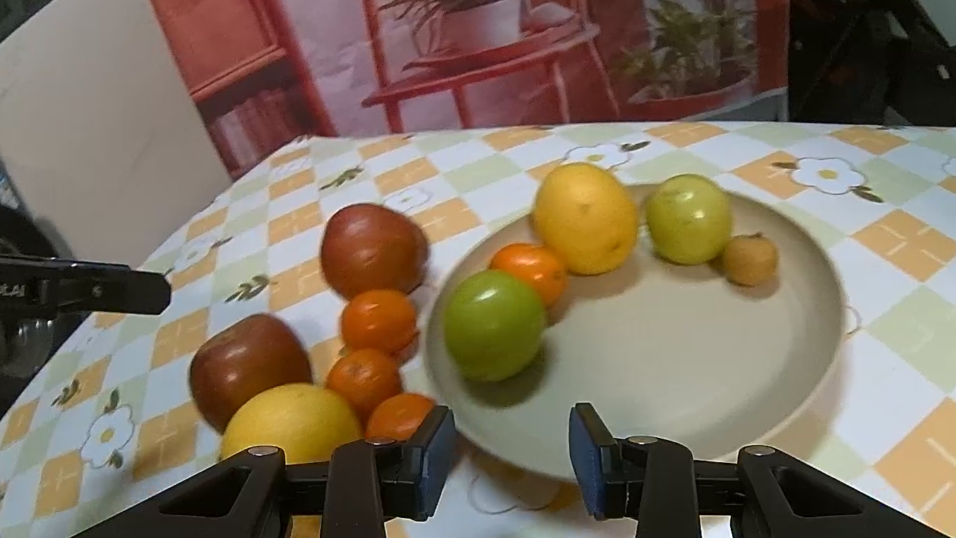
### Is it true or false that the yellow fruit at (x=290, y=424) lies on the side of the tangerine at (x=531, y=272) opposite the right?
true

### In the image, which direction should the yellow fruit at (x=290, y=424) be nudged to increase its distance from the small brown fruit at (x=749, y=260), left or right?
left

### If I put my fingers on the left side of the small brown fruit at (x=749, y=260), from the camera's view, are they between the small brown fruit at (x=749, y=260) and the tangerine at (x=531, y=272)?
yes

